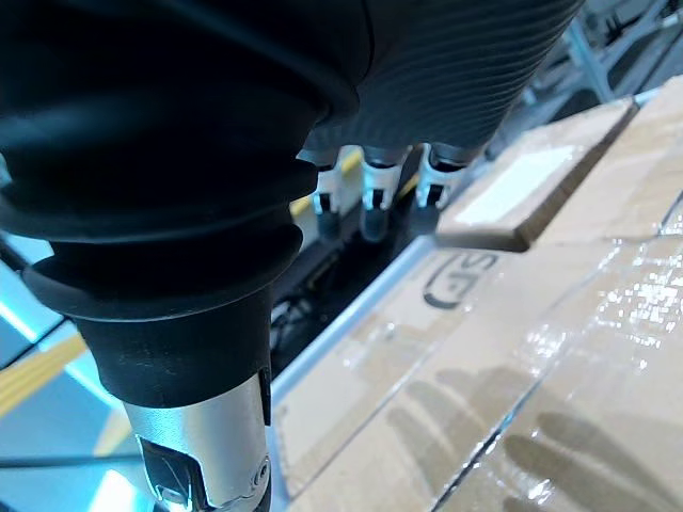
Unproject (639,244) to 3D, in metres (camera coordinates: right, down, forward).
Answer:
(0.190, -0.016, 0.197)

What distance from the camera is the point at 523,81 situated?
0.248 ft

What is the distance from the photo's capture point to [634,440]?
131mm

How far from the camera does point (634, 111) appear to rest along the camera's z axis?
0.34 m

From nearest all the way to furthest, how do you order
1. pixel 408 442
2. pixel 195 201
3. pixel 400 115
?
1. pixel 195 201
2. pixel 400 115
3. pixel 408 442

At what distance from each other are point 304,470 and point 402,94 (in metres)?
0.29

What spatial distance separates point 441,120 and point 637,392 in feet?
0.52

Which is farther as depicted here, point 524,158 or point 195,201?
point 524,158

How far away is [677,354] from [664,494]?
0.06 m

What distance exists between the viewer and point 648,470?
12.1 cm

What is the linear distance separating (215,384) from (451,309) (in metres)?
0.26

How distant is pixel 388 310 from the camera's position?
38.2cm

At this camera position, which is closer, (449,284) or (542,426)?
(542,426)

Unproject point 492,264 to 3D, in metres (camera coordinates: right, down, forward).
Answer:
(0.153, -0.006, 0.309)

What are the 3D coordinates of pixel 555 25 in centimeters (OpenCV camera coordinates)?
(4.4, -4.9, 6.2)

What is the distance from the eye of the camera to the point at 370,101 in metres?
0.08

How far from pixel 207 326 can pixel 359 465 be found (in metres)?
0.21

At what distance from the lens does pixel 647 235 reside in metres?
0.20

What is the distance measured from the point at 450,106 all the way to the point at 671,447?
0.15m

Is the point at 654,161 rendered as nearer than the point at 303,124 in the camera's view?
No

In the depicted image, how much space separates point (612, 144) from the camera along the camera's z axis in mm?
336

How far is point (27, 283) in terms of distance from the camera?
5.6cm

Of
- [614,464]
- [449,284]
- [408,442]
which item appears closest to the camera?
[614,464]
